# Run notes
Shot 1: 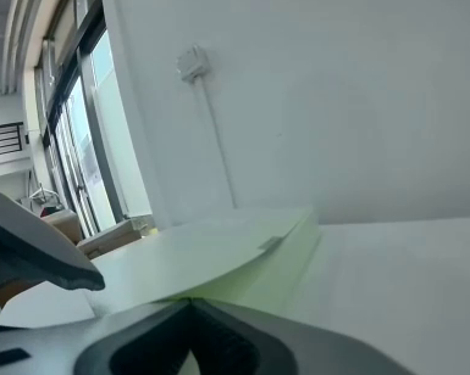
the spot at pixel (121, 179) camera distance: 138.3 centimeters
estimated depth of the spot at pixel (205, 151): 55.3 centimeters
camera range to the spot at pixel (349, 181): 39.9 centimeters
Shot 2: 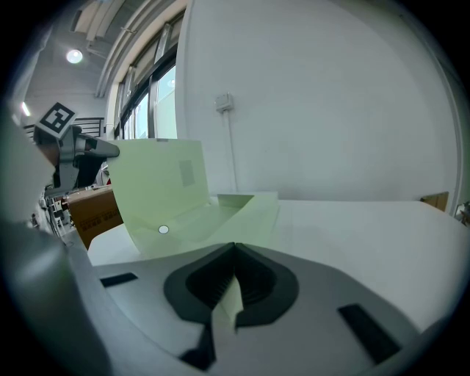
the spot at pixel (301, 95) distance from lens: 34.9 centimeters
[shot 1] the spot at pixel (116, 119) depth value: 126.2 centimeters
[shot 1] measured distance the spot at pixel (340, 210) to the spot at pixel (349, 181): 6.7 centimeters
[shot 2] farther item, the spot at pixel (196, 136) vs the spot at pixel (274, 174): the spot at pixel (196, 136)
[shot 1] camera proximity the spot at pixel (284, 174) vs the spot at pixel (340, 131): the spot at pixel (340, 131)
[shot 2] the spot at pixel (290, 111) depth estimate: 38.8 centimeters
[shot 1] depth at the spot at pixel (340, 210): 41.7 centimeters
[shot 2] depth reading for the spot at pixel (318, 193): 41.7 centimeters
